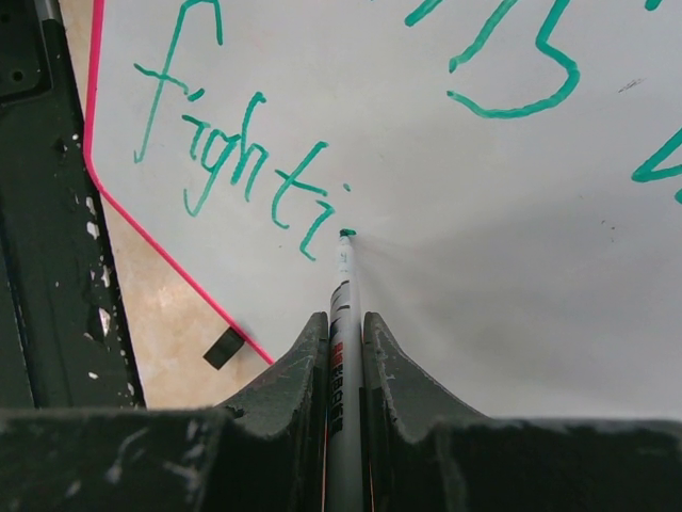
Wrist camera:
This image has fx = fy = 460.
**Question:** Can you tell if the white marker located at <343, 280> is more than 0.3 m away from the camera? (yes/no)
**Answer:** No.

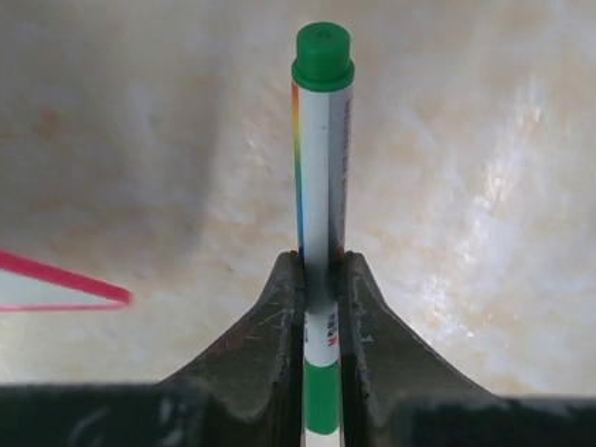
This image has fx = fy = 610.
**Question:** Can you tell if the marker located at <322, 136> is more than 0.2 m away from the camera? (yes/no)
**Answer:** No.

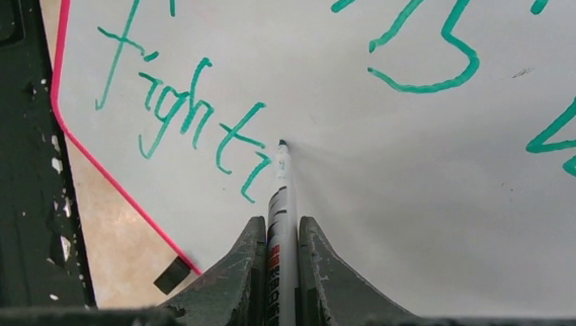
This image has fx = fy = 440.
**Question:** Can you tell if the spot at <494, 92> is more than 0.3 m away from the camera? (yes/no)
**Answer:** No.

